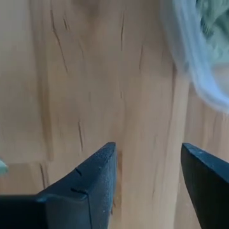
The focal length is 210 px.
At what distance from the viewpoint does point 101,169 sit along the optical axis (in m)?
0.075

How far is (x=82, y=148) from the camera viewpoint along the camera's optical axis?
134 millimetres

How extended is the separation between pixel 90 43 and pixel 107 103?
0.036 m

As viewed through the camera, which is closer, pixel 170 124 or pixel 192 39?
pixel 192 39

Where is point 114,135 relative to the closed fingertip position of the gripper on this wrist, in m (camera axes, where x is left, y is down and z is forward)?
(0.019, -0.005, 0.028)

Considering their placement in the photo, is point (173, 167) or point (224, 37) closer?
point (224, 37)

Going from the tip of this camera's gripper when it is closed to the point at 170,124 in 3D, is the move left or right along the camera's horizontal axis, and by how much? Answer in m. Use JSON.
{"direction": "right", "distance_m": 0.019}

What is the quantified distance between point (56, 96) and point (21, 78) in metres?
0.021

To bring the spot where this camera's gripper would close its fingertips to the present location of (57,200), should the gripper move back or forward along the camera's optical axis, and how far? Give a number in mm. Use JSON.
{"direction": "back", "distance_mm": 66}

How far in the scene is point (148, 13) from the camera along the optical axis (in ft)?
0.389

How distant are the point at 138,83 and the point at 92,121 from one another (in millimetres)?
37

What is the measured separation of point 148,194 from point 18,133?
0.099m

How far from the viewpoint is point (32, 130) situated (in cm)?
12.7

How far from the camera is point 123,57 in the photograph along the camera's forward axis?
4.85 inches

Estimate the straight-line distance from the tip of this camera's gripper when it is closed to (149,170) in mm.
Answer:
45

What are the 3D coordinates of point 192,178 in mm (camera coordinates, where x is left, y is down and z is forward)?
(-34, 28, 87)

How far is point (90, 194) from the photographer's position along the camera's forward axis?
0.201 ft

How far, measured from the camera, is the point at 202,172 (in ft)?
0.256

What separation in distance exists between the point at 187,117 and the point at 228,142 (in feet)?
0.141

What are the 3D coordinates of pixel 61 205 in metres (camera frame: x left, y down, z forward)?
(0.011, 0.019, 0.043)

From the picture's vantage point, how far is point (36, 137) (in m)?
0.128

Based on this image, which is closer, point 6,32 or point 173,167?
point 6,32

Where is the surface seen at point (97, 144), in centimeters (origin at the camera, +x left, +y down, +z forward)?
(1.1, 2.0, 13.5)

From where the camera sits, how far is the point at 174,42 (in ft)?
0.412

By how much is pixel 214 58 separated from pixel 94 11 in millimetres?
72
